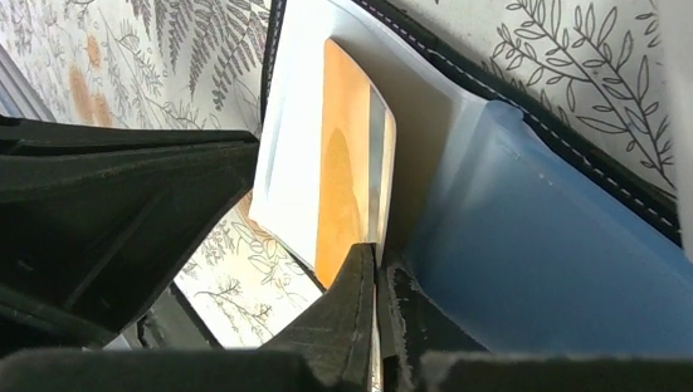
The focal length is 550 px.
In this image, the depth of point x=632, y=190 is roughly 0.096 m.
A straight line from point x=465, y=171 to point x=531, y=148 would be 0.017 m long.
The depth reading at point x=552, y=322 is 0.109 m.
